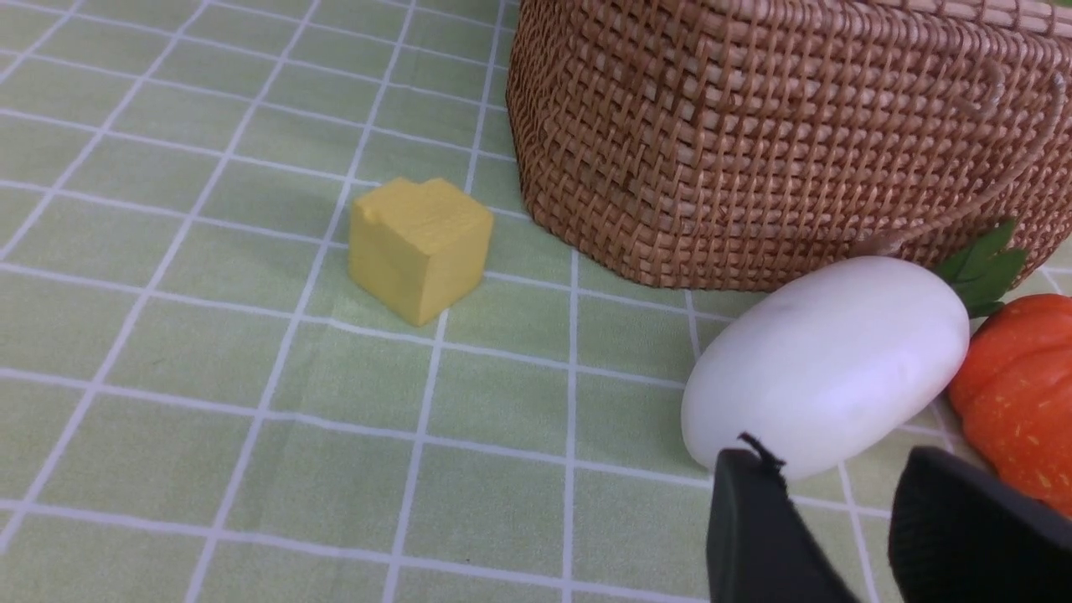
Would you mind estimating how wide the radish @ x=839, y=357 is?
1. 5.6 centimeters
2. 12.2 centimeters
1

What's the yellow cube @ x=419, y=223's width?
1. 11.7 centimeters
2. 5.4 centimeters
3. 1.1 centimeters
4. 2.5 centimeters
2

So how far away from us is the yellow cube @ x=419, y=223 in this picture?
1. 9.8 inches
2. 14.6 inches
1

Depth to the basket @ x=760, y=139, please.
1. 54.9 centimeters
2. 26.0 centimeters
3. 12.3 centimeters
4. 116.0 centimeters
2

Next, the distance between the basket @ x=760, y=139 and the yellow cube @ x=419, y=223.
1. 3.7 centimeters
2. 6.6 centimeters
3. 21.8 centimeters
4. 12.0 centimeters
4

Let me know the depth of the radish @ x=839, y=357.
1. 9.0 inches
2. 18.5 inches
1

